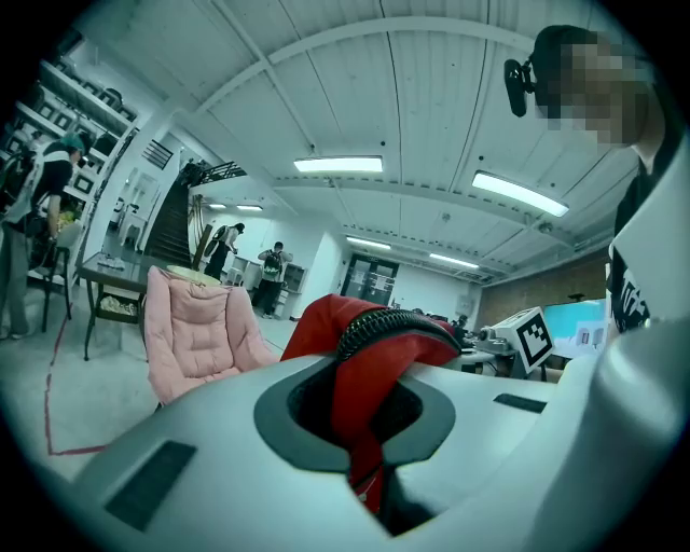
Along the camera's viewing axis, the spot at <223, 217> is 5.11 metres out.
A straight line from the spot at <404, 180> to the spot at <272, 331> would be 3.44 metres long.
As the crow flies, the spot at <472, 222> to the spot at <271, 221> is 5.12 metres.
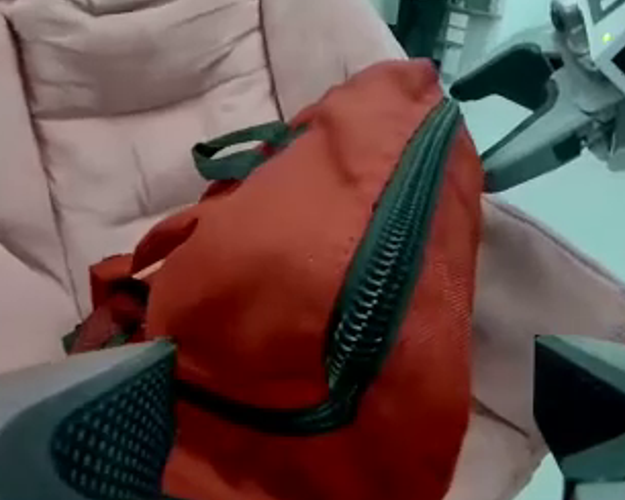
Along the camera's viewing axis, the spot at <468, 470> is 0.24 metres out.
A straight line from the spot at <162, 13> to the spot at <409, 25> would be 2.90 metres long.
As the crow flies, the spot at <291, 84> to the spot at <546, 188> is 1.63 metres.
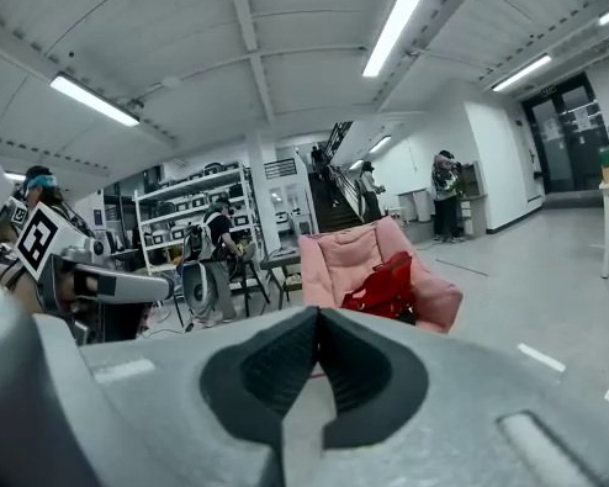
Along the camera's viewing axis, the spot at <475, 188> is 2.45 metres out.
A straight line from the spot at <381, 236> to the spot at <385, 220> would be 0.13 metres long.
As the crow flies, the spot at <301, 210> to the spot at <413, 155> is 3.39 metres.
